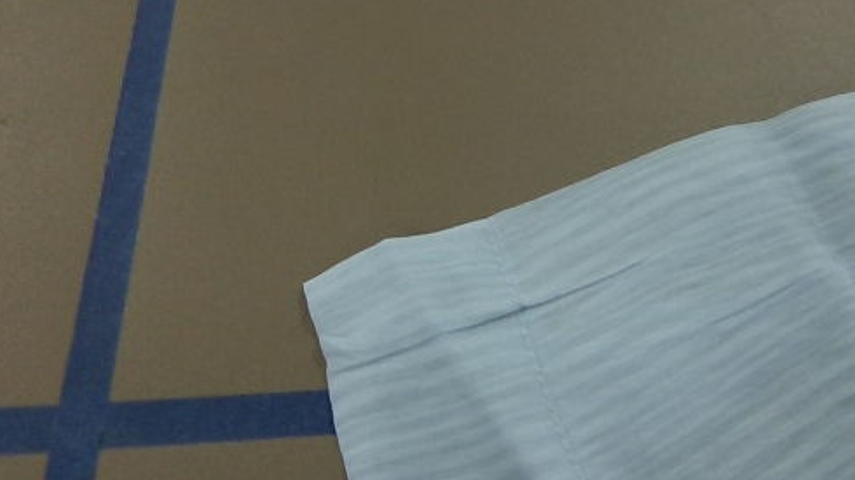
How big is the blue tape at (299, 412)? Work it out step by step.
True size ~ 4.6 cm
Edge pixels: (108, 425), (331, 412)
Size in the image = sqrt((331 - 108)**2 + (425 - 412)**2) = 223 px
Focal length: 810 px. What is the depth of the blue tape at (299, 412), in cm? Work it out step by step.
Distance = focal length * true size / size in the image = 810 * 4.6 / 223 = 16.7 cm
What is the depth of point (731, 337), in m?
0.200
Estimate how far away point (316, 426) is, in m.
0.178
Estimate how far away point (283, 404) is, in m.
0.179
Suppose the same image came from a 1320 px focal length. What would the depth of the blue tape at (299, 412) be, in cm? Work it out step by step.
Distance = focal length * true size / size in the image = 1320 * 4.6 / 223 = 27.2 cm
